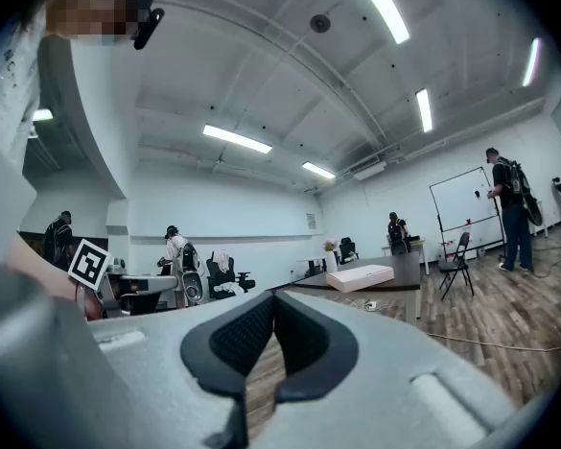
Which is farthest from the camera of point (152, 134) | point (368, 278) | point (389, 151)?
point (389, 151)

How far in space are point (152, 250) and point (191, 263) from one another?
117.2 cm

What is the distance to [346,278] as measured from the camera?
2.380 feet

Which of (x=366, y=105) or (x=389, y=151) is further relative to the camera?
(x=389, y=151)

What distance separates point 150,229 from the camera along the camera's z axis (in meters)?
2.358

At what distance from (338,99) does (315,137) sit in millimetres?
1174

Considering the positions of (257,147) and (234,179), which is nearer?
(257,147)

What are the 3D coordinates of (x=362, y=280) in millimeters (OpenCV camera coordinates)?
(434, 297, 691)

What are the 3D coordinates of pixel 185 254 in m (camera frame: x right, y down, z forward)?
(-1.489, 0.490, 2.019)

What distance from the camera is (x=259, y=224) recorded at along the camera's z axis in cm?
392.3

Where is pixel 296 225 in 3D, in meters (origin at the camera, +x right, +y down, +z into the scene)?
(0.534, 0.049, 4.749)

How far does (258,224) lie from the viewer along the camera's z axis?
3900 mm

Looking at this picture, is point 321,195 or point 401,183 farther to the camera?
point 321,195

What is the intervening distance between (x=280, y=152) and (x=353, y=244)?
3610 millimetres

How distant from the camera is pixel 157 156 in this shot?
8.242 feet

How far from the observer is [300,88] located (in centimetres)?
195.5

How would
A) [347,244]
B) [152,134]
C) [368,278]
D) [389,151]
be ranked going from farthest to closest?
1. [347,244]
2. [389,151]
3. [152,134]
4. [368,278]

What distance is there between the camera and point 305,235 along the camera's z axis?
4971mm

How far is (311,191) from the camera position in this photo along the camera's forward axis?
543.7 centimetres

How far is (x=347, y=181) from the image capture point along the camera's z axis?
480.7 cm

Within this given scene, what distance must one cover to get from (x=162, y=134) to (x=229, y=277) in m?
3.214

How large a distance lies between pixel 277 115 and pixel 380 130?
2636 mm

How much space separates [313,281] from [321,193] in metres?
5.073
